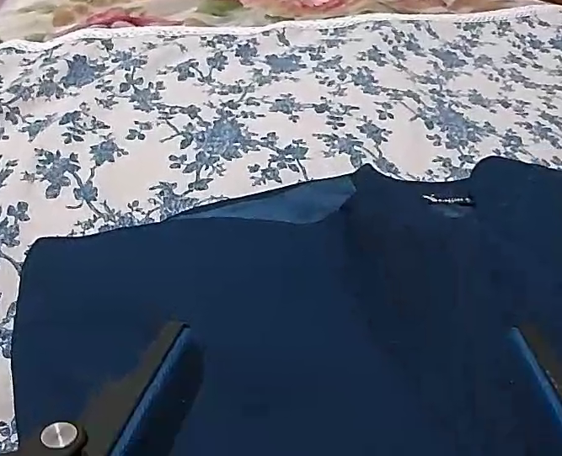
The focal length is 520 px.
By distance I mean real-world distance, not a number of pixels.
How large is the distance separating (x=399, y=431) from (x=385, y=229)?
4.74 inches

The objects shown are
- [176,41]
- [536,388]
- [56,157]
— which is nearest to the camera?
[536,388]

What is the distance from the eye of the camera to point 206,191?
34.1cm

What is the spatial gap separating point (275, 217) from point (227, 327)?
0.079 meters

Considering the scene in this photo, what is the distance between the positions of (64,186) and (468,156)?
318mm

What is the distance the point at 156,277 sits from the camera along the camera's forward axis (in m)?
0.246

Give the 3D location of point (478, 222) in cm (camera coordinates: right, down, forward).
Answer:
(12.3, -0.3, 31.1)

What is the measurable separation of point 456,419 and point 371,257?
0.100m

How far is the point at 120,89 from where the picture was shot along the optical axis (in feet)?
1.485

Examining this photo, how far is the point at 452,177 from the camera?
1.266 feet

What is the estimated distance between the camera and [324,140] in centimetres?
40.8

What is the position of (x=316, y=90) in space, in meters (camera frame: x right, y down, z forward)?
(0.033, -0.133, 0.493)

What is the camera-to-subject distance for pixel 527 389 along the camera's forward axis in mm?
94

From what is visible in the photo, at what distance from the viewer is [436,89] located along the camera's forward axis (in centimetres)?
53.1

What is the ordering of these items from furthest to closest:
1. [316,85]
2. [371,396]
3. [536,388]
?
[316,85]
[371,396]
[536,388]

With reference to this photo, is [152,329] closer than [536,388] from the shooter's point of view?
No

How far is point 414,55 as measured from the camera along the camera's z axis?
0.600m

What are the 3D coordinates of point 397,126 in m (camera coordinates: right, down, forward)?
(0.102, -0.090, 0.445)

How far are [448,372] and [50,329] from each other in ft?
0.579

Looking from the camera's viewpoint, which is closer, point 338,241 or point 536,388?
point 536,388

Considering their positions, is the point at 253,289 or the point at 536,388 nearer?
the point at 536,388

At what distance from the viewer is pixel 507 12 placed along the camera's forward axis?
29.44 inches

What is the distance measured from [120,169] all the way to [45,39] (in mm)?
358
